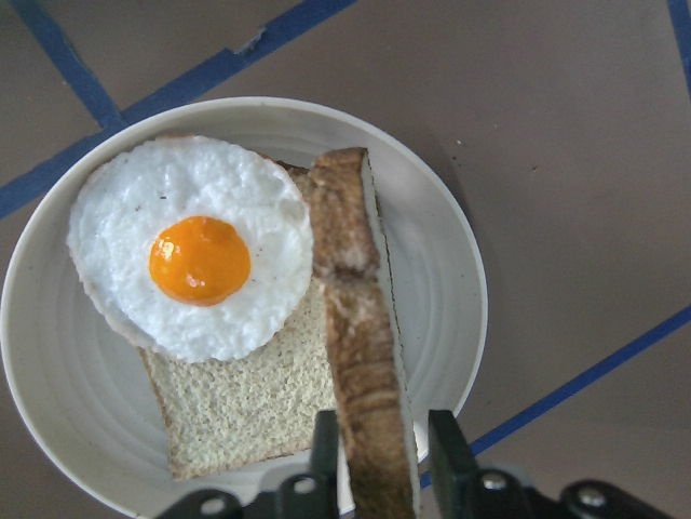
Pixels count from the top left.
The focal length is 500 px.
<question>Self-check: in my camera frame, up or down to aim at the bread located at (x=363, y=348)?</question>
<answer>up</answer>
<question>Left or right of the claw is the orange yolk located at (x=200, y=256)?</question>
<answer>left</answer>
<question>With 0.86 in more along my pointing direction, would I still be short of the plate located at (x=78, y=381)? Answer yes or no.</question>
<answer>yes</answer>
<question>Looking at the gripper, is the plate located at (x=78, y=381) off to its left or its right?</question>
<answer>left</answer>
<question>Determine, in the wrist camera frame, whether the TCP must shift up or down to point straight at the orange yolk located at (x=200, y=256).</question>
<answer>up</answer>
